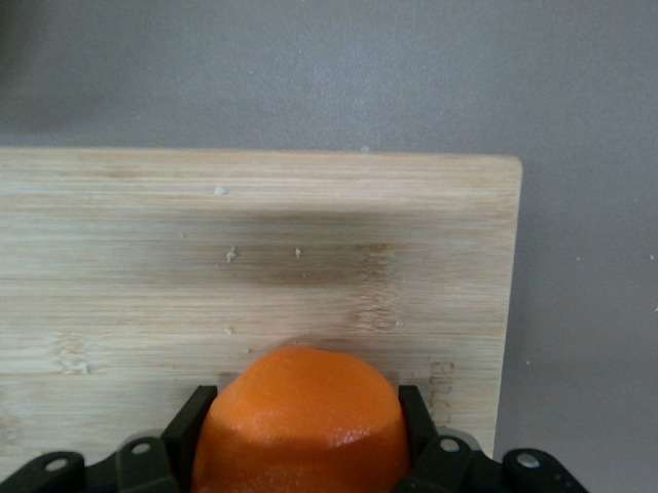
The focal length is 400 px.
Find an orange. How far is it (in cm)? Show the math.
Position in the image: (309, 421)
Edge pixels: (206, 419), (403, 419)
Size in the image = 403 − 206 = 197 px
Real size ≈ 6.3 cm
Depth = focal length × real size / size in the image = 400 × 6.3 / 197 = 12.8 cm
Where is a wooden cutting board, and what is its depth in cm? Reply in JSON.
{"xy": [158, 267], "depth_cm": 15.5}
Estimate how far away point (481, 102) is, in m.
0.160
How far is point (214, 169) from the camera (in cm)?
14.9
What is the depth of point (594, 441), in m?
0.191
